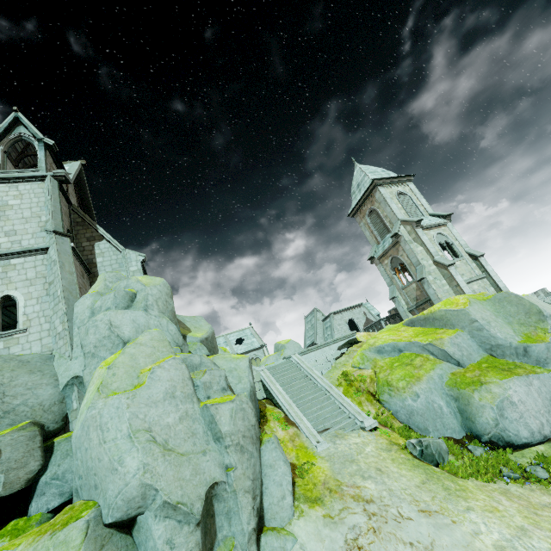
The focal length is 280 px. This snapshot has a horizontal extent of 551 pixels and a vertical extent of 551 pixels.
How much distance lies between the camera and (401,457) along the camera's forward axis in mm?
10953

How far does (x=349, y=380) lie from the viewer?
52.9 feet

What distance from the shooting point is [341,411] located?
45.6 ft

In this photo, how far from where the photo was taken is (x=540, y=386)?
42.7 feet

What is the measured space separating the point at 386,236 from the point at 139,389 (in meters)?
26.9

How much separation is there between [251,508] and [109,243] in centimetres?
1767

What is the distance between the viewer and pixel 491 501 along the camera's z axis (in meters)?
8.95

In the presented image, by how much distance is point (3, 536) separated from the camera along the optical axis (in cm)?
773

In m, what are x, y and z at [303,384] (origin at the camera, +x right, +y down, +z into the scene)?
(1.64, 6.40, 16.19)

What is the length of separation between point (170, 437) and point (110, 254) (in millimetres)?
14906

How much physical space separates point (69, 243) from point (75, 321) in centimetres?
490

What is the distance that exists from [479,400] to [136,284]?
1670 centimetres

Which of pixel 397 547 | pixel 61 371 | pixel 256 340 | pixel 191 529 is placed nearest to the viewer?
pixel 191 529

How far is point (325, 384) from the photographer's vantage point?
621 inches

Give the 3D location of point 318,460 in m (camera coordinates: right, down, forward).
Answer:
(1.74, 7.39, 11.02)

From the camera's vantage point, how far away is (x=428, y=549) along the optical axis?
7461 mm

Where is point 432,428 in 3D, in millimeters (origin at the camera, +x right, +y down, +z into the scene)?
(7512, 7306, 13172)

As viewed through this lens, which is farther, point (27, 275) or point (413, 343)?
point (413, 343)

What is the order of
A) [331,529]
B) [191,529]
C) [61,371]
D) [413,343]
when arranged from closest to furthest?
[191,529] < [331,529] < [61,371] < [413,343]

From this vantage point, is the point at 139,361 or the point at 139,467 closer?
the point at 139,467

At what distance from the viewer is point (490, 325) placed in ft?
50.8

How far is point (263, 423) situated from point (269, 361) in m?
13.4

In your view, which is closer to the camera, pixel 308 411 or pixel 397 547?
pixel 397 547
